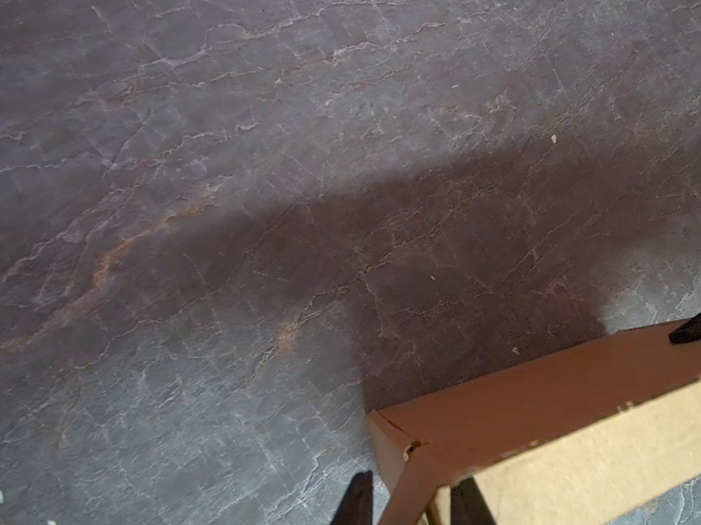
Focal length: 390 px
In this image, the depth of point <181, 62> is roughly 302 mm.
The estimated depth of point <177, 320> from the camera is 257 mm.
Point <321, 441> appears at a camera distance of 245 mm.
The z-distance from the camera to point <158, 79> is 296 mm.
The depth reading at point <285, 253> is 273 mm.
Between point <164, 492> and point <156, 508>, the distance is 8 mm.
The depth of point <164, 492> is 232 mm.
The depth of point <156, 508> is 231 mm.
